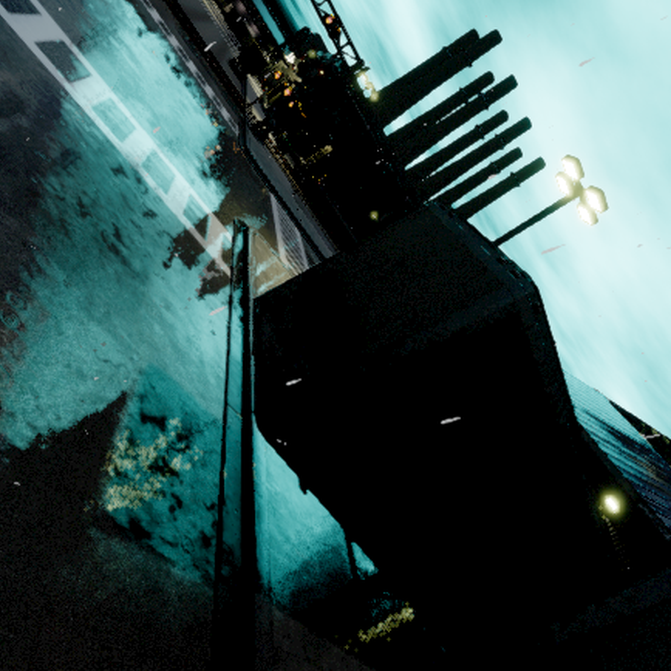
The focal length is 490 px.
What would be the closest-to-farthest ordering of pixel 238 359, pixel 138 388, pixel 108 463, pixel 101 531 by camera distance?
pixel 101 531, pixel 108 463, pixel 138 388, pixel 238 359

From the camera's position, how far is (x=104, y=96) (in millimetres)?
11942

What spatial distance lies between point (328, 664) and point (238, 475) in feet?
9.07

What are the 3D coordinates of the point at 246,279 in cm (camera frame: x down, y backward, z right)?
(-147, -1320, -234)

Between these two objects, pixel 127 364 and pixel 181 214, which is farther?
pixel 181 214

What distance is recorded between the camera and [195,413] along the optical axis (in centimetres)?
751

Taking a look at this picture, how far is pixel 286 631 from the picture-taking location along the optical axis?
5981mm

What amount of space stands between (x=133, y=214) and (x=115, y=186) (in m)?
0.62

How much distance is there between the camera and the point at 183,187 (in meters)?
13.5

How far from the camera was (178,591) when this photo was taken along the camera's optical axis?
521 centimetres

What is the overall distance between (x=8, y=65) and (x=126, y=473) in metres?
7.42

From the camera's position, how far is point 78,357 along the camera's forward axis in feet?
19.4

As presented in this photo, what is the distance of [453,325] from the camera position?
4441 mm

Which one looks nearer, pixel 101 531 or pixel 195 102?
pixel 101 531

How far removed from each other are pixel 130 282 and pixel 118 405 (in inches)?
106

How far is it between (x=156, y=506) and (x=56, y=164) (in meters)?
5.75

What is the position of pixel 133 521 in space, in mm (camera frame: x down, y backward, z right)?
(1946, -5220, -2094)

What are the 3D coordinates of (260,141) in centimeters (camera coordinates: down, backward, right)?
(-1364, -3529, -527)

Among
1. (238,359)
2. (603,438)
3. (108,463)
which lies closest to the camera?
(108,463)

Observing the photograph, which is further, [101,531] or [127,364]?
[127,364]

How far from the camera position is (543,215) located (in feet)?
52.3

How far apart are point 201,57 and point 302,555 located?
115 feet

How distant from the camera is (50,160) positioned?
313 inches
